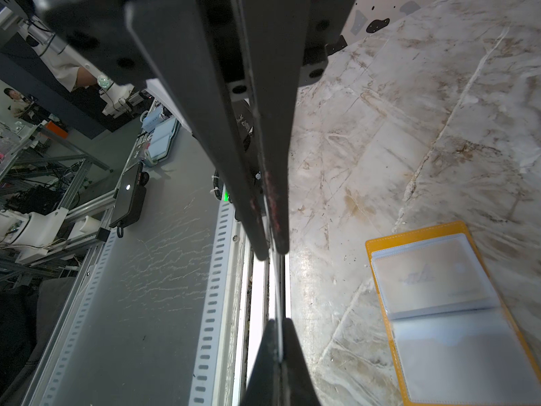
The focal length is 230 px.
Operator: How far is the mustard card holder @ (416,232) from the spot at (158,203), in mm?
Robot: Approx. 535 mm
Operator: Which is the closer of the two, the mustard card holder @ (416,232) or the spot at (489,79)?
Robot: The mustard card holder @ (416,232)
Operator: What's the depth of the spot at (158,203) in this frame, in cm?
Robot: Approx. 56.2 cm
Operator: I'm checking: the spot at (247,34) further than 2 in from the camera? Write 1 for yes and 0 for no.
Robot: 1
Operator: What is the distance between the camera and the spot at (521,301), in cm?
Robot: Approx. 19.4 cm
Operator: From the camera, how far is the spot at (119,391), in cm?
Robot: Approx. 37.2 cm
